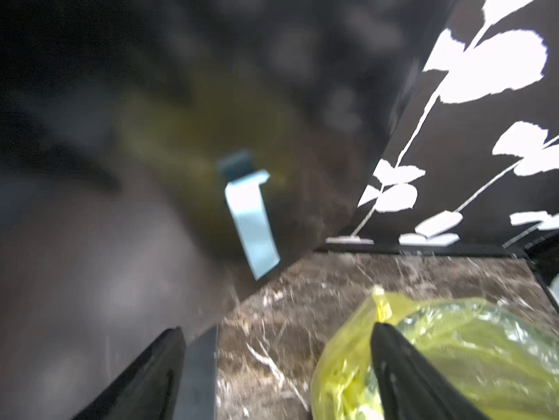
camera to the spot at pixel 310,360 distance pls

Estimated at 418 mm.

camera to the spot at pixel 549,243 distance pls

Estimated at 585 mm.

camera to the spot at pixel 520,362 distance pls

Estimated at 224 mm.

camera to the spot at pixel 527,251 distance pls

Estimated at 620 mm.

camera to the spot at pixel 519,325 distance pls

Estimated at 212 mm.

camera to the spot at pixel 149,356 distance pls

Estimated at 77 mm.

